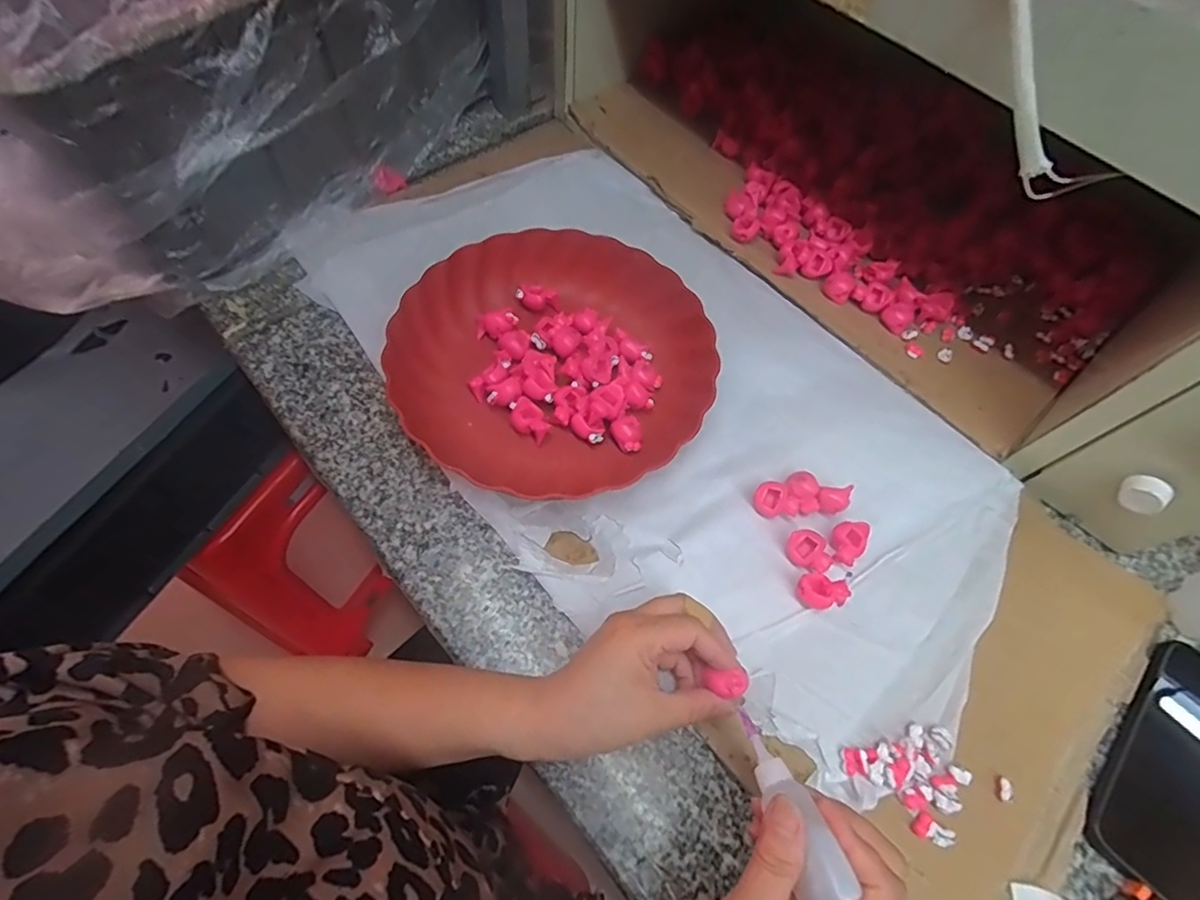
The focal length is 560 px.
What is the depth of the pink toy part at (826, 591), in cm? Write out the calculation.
Opposite edges: (795, 591), (851, 591)
Actual span ≈ 3.8 cm
Span in the image = 851 − 795 = 56 px
Depth = focal length × actual span / span in the image = 560 × 3.8 / 56 = 38.0 cm
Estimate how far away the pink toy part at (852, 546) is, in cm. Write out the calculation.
Opposite edges: (849, 521), (849, 567)
Actual span ≈ 3.3 cm
Span in the image = 567 − 521 = 46 px
Depth = focal length × actual span / span in the image = 560 × 3.3 / 46 = 40.2 cm
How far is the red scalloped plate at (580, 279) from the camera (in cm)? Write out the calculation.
Opposite edges: (380, 363), (720, 363)
Actual span ≈ 27.2 cm
Span in the image = 720 − 380 = 340 px
Depth = focal length × actual span / span in the image = 560 × 27.2 / 340 = 44.8 cm
